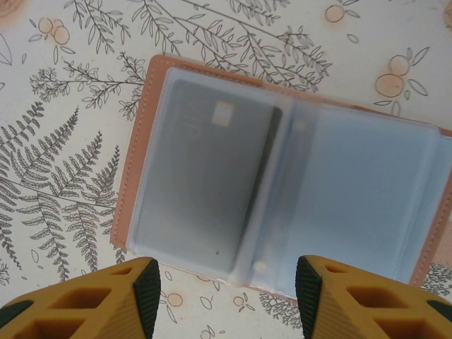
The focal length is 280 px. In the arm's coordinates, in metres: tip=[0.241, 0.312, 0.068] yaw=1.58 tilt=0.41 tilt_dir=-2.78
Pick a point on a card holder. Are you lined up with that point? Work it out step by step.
Card holder: pixel (332, 198)
Spot straight below the gripper: (241, 231)
Gap right in the image ≈ 0.043 m
Gap up in the image ≈ 0.018 m
Image right, in the arm's axes = (cos(yaw), sin(yaw)) = (cos(1.58), sin(1.58)) = (-0.009, 1.000)
Image up, in the arm's axes = (-sin(yaw), cos(yaw)) = (-1.000, -0.009)
Move = gap right × image right + gap up × image up = 0.043 × (-0.009, 1.000) + 0.018 × (-1.000, -0.009) = (-0.018, 0.043) m
Goal = tip + move = (0.241, 0.312) + (-0.018, 0.043) = (0.223, 0.355) m
Distance to move = √((-0.018)² + 0.043²) = 0.047 m
Lined up (within 0.02 m)? 0.047 ≥ 0.02, so no
